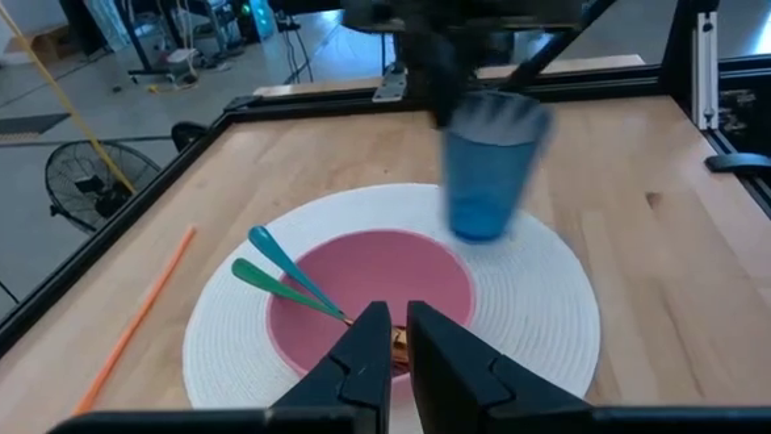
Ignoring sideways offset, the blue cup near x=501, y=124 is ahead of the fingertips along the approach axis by 10 inches.
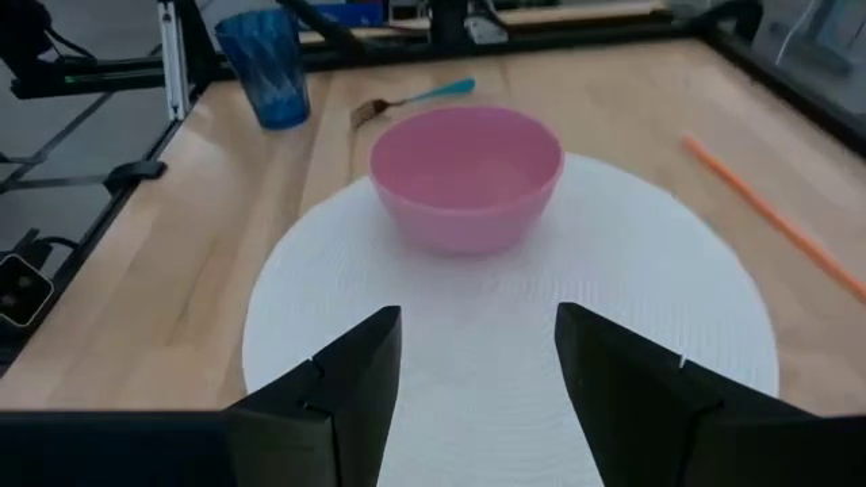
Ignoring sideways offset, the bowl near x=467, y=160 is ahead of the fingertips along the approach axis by 12 inches.
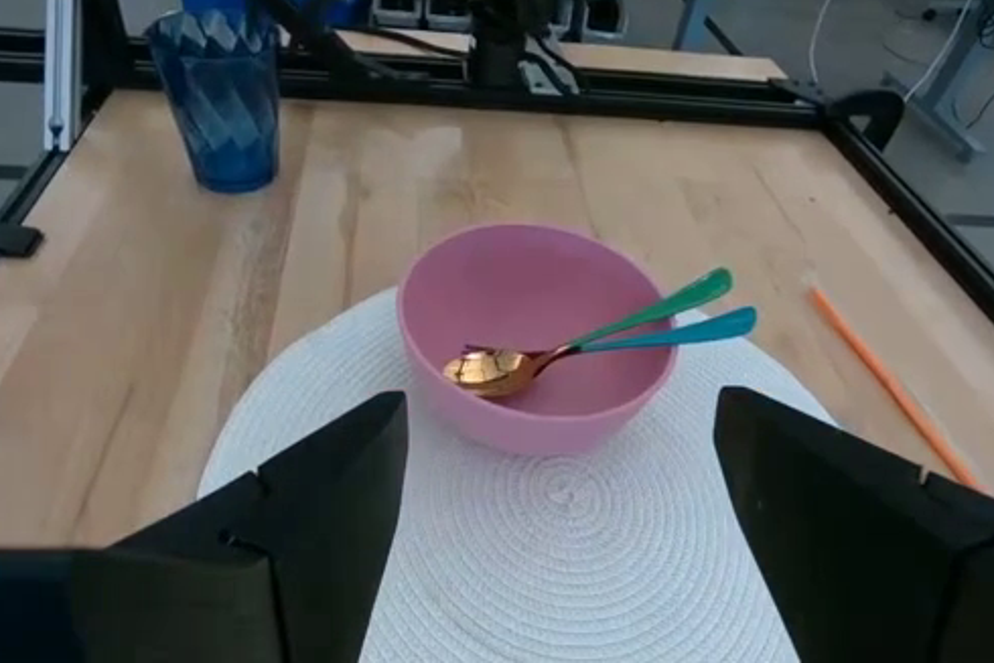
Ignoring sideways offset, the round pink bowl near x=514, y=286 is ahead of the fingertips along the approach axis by 12 inches.
